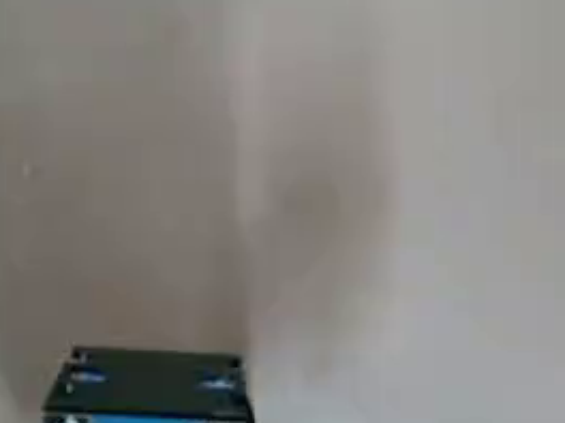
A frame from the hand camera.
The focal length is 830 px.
distance from camera to the surface at (123, 35) (centimeters): 16
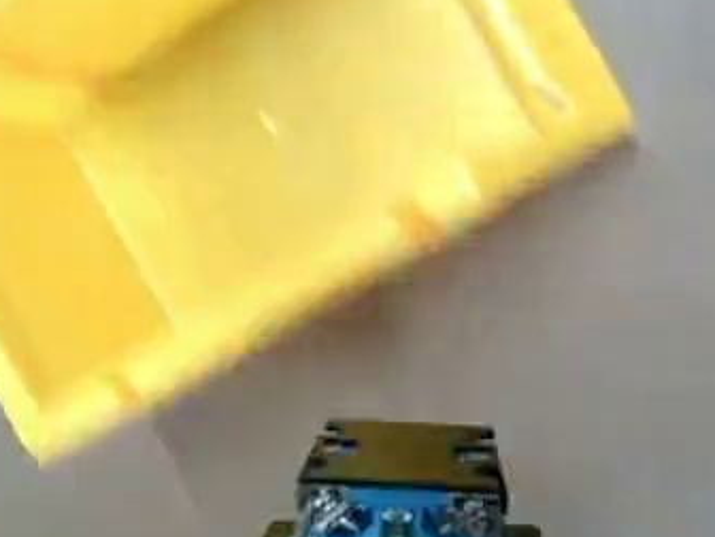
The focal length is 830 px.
distance from camera to the surface at (667, 222) (centimeters): 24
